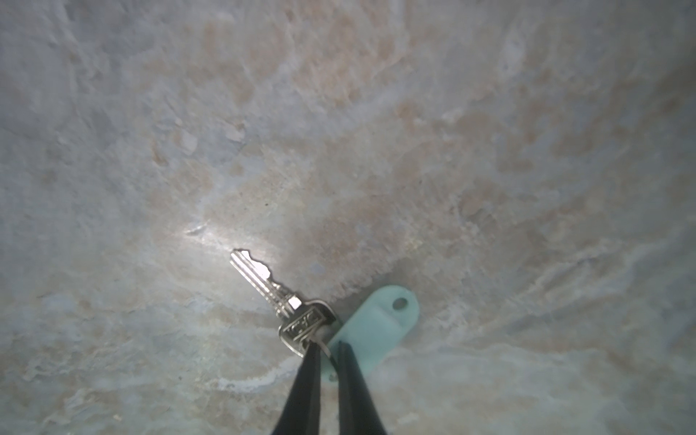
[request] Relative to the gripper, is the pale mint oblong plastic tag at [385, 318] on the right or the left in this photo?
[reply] Right.
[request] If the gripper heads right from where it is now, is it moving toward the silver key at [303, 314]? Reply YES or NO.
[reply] NO.
